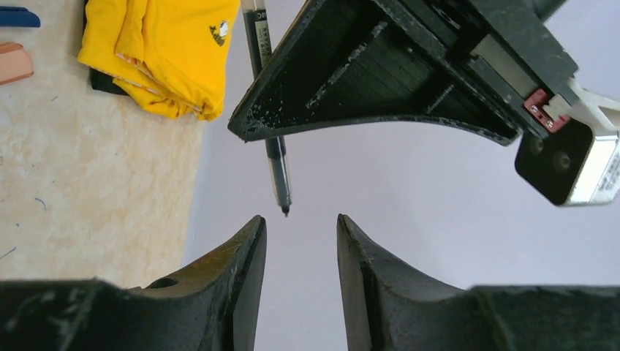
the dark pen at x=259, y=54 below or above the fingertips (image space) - Above.
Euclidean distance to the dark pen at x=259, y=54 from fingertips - 77 millimetres.
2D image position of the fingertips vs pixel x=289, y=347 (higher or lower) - Higher.
